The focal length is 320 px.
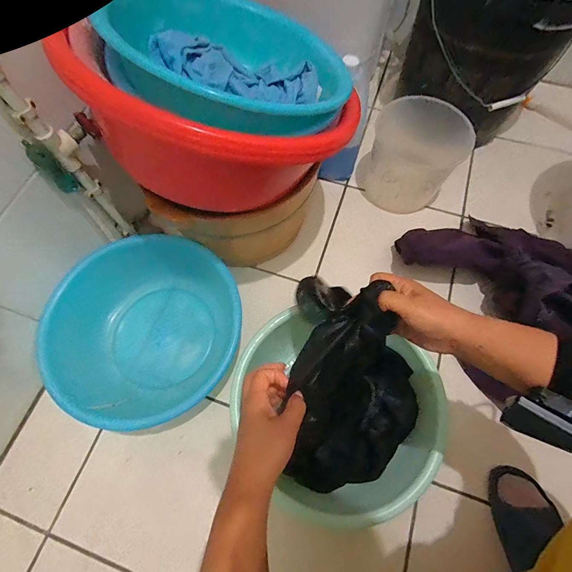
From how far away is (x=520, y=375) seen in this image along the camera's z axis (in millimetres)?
325

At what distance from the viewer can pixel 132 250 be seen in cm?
71.2

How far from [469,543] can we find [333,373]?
1.279 ft

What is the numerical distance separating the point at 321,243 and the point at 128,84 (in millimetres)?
514

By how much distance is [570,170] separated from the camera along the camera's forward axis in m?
0.879

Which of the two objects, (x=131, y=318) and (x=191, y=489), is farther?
(x=131, y=318)

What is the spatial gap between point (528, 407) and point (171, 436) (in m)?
0.595

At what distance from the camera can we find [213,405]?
664 millimetres

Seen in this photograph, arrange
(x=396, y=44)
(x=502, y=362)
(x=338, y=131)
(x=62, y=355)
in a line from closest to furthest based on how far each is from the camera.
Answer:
(x=502, y=362) < (x=338, y=131) < (x=62, y=355) < (x=396, y=44)

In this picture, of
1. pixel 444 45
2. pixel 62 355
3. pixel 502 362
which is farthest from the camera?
pixel 444 45

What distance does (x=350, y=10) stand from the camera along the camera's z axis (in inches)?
35.83

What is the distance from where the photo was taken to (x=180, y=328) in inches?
28.47

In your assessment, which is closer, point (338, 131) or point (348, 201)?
point (338, 131)

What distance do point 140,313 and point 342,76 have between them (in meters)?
0.600

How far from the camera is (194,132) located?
349 mm

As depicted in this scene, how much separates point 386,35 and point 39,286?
1.098 meters

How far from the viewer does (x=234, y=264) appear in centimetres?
77.5

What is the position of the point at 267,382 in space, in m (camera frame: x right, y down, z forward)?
(-0.021, 0.114, 0.382)

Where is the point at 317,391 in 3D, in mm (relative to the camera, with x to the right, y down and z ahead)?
(56, 186, 570)

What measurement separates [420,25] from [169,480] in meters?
1.103

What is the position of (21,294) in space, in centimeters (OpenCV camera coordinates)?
(-46.6, 1.5, 57.3)

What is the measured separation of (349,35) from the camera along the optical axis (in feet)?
3.164
